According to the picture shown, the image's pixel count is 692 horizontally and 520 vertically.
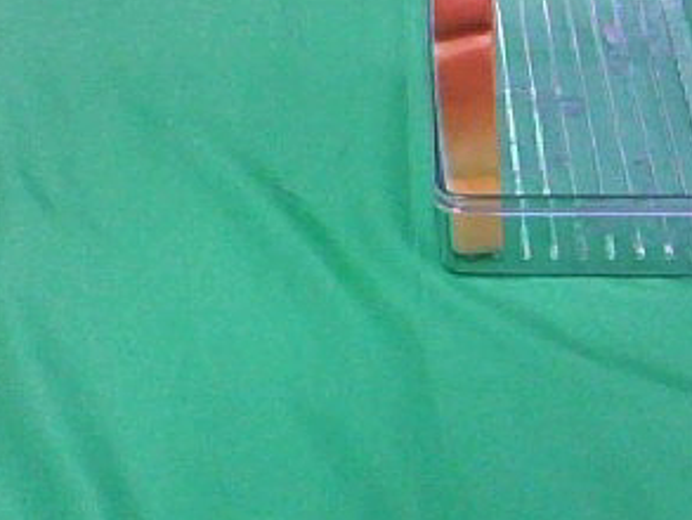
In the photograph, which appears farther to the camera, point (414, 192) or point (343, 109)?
point (343, 109)

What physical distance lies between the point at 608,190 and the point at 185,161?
0.584 feet

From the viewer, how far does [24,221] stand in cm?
47.6

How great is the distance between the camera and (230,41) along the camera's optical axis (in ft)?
1.80

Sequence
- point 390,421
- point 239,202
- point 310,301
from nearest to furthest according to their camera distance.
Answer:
1. point 390,421
2. point 310,301
3. point 239,202

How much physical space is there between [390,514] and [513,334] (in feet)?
0.29

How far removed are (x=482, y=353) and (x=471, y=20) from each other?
0.12 m

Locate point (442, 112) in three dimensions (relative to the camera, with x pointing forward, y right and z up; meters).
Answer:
(0.412, 0.034, 0.052)

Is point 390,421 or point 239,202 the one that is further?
point 239,202

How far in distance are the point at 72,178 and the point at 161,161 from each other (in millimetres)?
39

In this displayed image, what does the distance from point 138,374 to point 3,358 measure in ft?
0.17

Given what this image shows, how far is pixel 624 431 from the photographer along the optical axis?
415 millimetres

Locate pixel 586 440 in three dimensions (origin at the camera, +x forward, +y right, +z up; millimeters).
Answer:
(413, 84, -63)

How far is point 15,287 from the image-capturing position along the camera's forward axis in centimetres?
45.4

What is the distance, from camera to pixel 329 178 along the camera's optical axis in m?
0.49

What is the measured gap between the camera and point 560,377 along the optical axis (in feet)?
1.41

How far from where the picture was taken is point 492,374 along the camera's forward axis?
43.0 centimetres

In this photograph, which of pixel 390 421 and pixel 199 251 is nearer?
pixel 390 421

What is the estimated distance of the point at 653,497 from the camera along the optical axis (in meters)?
0.40

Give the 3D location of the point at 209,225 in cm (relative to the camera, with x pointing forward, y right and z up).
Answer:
(47.5, -5.6, 1.4)

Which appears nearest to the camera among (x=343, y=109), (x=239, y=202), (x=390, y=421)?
(x=390, y=421)

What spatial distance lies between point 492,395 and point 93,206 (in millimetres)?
183

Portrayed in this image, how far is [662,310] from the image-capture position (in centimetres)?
44.9
